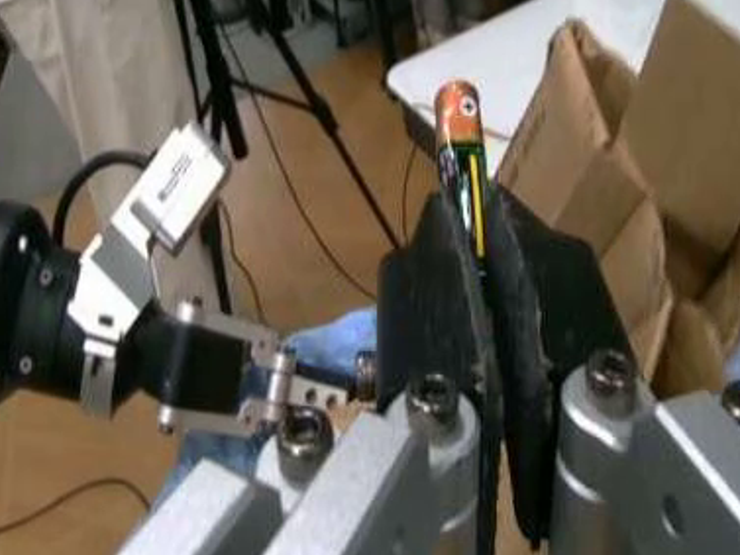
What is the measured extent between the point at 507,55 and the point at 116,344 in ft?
1.480

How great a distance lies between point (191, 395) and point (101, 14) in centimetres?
84.8

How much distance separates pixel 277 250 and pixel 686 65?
72.84 inches

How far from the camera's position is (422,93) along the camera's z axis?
603 millimetres

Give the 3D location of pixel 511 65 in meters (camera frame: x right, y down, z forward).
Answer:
(0.136, -0.152, 0.593)

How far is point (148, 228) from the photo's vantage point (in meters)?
0.281

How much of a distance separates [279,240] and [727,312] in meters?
1.884

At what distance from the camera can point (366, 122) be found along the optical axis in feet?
7.716

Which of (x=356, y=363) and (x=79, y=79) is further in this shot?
(x=79, y=79)

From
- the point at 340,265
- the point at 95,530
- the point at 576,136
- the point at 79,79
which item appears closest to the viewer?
the point at 576,136

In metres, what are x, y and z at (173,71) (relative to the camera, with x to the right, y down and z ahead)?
(-0.329, -0.261, 1.070)

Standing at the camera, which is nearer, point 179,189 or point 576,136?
point 576,136

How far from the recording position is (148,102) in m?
1.045

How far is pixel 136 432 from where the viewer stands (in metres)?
1.608

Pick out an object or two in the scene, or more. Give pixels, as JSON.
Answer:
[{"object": "thin orange-tipped stick", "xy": [458, 153]}]

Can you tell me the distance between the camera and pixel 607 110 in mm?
159

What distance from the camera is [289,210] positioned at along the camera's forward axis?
6.793 ft

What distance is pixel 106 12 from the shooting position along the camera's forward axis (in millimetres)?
976
